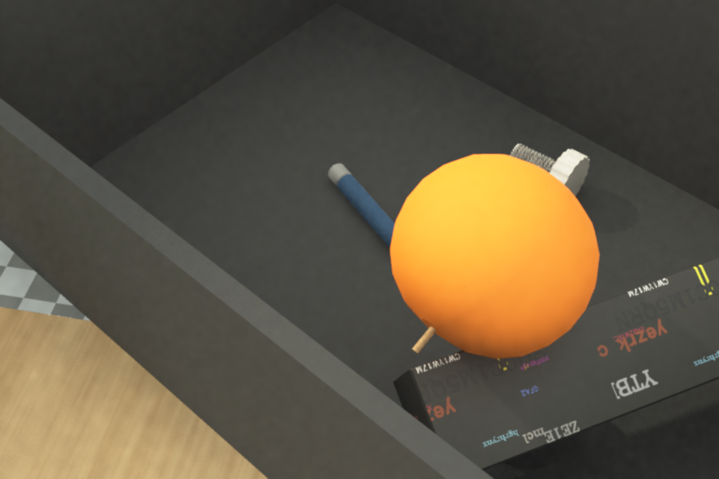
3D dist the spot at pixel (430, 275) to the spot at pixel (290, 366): 0.053 m
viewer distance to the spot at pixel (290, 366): 0.307 m
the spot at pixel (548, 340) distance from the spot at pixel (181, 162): 0.265 m
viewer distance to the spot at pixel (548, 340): 0.324 m
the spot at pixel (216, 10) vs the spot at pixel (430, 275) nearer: The spot at pixel (430, 275)
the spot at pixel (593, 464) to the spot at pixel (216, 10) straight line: 0.309 m
